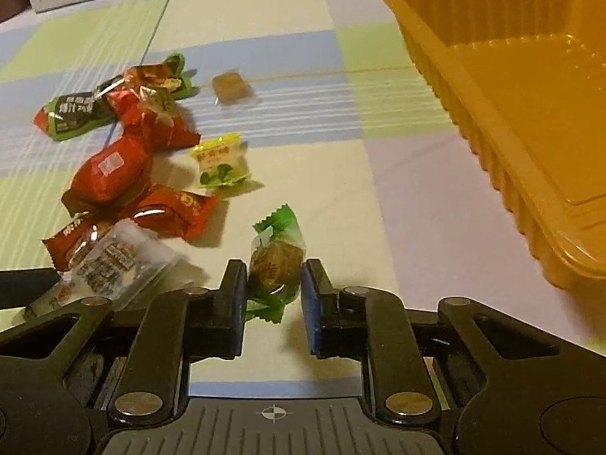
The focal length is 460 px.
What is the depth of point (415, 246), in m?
0.213
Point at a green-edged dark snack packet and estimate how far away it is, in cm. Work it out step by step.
Position in the image: (279, 246)
Endpoints: (269, 321), (283, 205)
Span in pixels = sqrt((283 - 269)^2 + (321 - 205)^2) = 117 px
True span: about 3.8 cm
Distance from the camera = focal length * true span / span in pixels = 460 * 3.8 / 117 = 14.9 cm
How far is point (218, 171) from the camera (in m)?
0.259
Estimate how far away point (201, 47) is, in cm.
40.0
